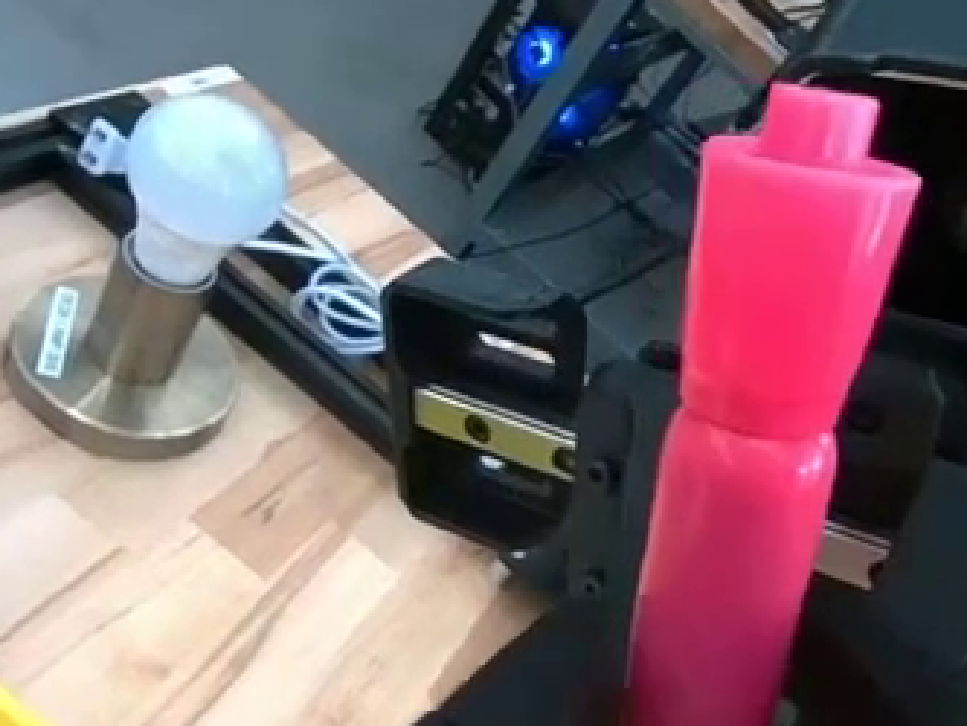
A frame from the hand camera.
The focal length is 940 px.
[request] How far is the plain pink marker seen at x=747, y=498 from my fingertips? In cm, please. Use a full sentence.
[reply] Measured from the fingertips, the plain pink marker seen at x=747, y=498 is 2.9 centimetres away.
